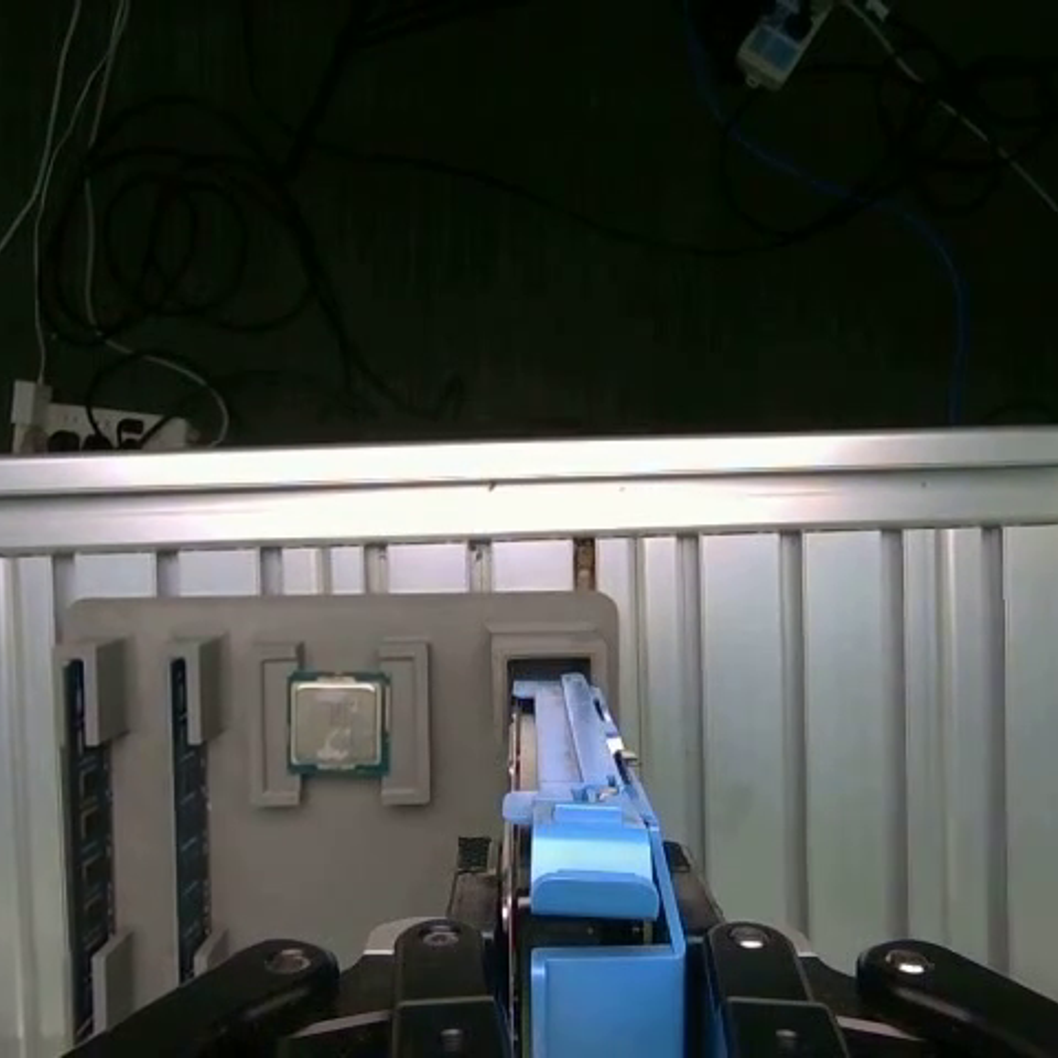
Input: To pick up the processor chip, how wide is it across?
Output: 3.5cm
Input: Please compare the processor chip and the disk and say which is nearer to the camera.
Output: The disk
